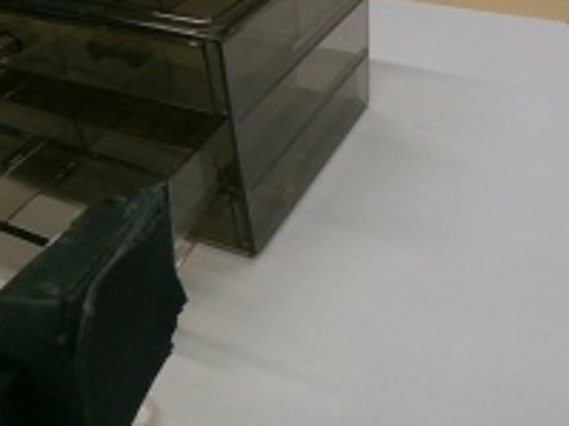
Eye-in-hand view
<question>Could you estimate how far pixel (112, 284) is from the camera?</question>
<answer>approx. 76 mm</answer>
<question>I need to know: is the box at (118, 38) nearer the camera than pixel (121, 253) is?</question>
<answer>no</answer>
<question>How far does the camera sit from pixel (401, 207)?</question>
<answer>approx. 288 mm</answer>
<question>closer to camera: pixel (138, 24) or pixel (381, 92)?</question>
<answer>pixel (138, 24)</answer>
